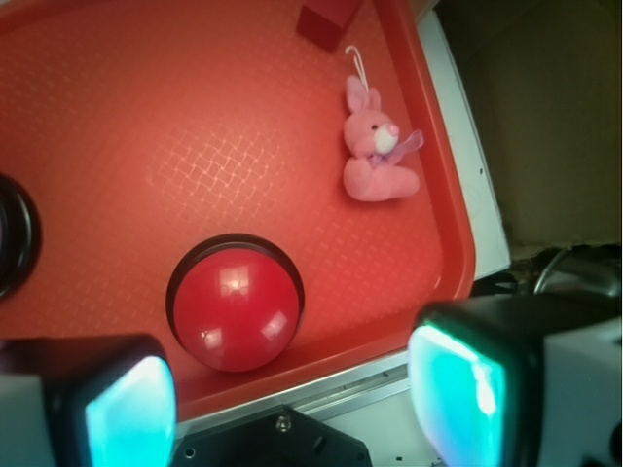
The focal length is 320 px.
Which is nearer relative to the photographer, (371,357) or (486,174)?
(371,357)

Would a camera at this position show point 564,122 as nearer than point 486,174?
Yes

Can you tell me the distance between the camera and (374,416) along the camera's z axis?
9.01 inches

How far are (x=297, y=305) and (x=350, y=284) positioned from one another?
0.175 feet

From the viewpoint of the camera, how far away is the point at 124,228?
20.4cm

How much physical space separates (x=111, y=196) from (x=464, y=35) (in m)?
0.300

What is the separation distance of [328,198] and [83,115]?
0.570ft

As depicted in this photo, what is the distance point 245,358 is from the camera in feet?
0.597

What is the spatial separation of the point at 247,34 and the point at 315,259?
0.551 ft

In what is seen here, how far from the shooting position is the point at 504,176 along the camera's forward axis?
25.3cm

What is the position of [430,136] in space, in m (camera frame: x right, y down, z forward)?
(0.100, -0.075, 0.233)

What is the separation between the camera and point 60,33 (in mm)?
201

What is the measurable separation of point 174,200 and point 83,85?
100mm

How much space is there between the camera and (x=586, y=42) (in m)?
0.173

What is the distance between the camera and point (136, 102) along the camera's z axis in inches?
8.19

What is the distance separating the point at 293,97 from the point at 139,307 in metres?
0.177

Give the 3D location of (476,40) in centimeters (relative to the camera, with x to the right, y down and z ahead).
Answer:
(14.7, -16.1, 24.6)

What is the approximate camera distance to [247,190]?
0.219 meters

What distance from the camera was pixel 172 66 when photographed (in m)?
0.213

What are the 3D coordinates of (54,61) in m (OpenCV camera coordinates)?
(-0.164, -0.120, 0.199)
